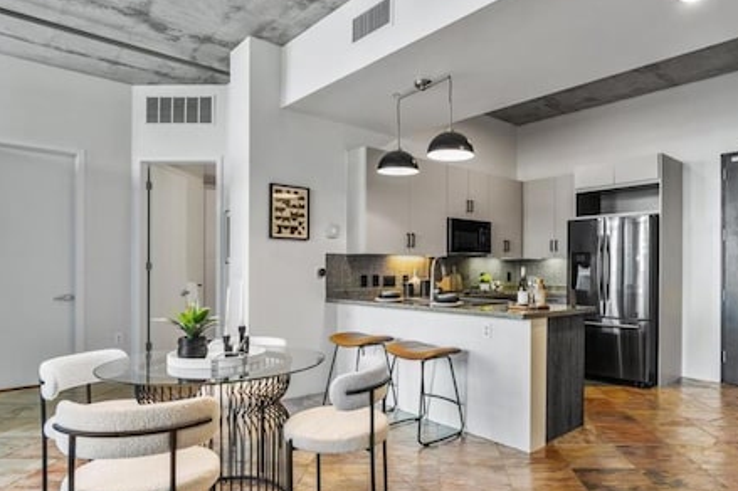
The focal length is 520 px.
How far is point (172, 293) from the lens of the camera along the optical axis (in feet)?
20.7

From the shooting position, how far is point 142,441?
6.02ft

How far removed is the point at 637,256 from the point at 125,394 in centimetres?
547

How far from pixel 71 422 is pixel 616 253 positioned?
204 inches

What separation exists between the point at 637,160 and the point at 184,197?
5.28 meters

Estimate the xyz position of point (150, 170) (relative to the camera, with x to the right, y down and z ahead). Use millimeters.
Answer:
(-2382, -806, 6058)

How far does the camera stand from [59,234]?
225 inches

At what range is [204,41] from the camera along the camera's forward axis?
5066mm

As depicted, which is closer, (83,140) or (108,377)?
(108,377)

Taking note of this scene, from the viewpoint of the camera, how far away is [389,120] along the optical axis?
542 cm

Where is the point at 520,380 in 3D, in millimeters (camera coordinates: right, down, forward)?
(1037, 925, 3425)

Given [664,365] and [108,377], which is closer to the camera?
[108,377]

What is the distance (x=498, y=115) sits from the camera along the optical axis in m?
6.85

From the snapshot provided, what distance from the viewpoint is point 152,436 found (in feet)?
6.04

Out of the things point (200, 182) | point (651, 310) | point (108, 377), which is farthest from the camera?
point (200, 182)

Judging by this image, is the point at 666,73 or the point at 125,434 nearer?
the point at 125,434

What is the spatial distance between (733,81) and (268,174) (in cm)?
483

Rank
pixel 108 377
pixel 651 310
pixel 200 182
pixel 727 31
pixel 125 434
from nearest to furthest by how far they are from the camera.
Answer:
pixel 125 434, pixel 108 377, pixel 727 31, pixel 651 310, pixel 200 182

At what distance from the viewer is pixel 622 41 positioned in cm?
339

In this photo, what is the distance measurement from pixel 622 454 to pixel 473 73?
9.68 feet

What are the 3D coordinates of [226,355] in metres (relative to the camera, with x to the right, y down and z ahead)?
(-0.72, 0.57, 2.70)

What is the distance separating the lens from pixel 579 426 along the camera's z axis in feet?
12.6

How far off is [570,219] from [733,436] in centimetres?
308
